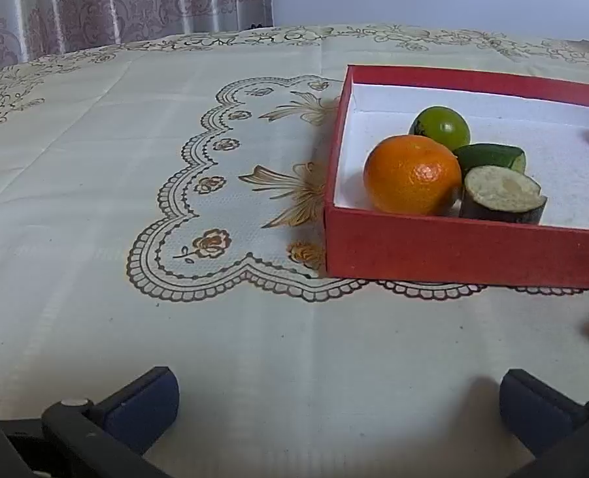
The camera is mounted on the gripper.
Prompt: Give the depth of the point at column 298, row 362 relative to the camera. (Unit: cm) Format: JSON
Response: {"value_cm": 16}

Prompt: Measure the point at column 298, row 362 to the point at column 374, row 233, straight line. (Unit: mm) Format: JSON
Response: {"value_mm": 53}

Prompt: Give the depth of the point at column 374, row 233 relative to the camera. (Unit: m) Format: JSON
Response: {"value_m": 0.17}

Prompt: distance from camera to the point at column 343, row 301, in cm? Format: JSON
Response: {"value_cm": 18}

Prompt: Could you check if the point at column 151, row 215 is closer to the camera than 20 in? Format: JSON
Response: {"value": true}

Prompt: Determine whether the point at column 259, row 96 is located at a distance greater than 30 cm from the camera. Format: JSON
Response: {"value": true}

